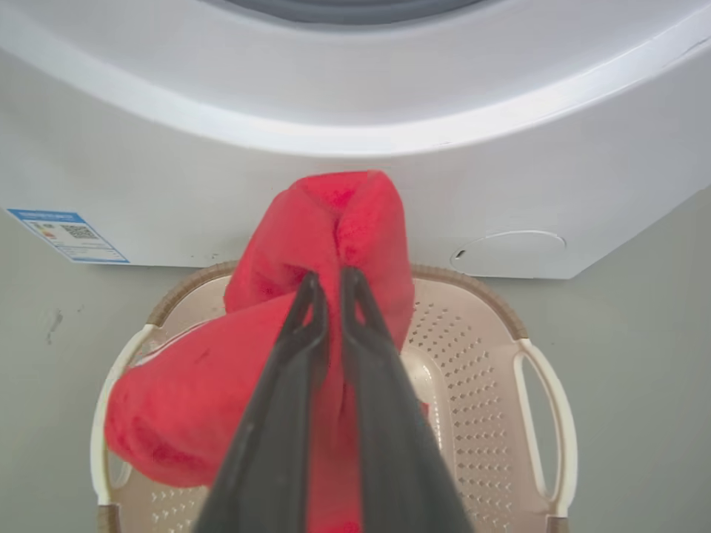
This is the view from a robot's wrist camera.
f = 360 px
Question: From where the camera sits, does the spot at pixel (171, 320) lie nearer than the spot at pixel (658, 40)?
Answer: No

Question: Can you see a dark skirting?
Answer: No

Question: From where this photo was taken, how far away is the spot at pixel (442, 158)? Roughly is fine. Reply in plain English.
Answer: From the lens, the spot at pixel (442, 158) is about 266 mm away.

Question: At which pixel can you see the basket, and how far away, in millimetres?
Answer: (483, 356), 329 mm

